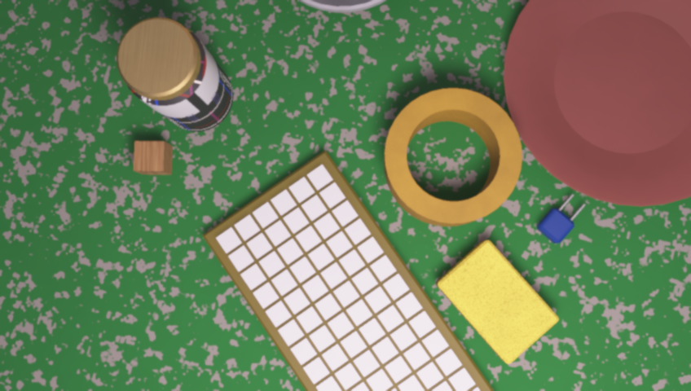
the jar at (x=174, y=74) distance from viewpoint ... 507 mm
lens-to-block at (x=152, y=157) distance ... 607 mm
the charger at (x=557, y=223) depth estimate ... 600 mm
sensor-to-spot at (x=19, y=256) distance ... 629 mm
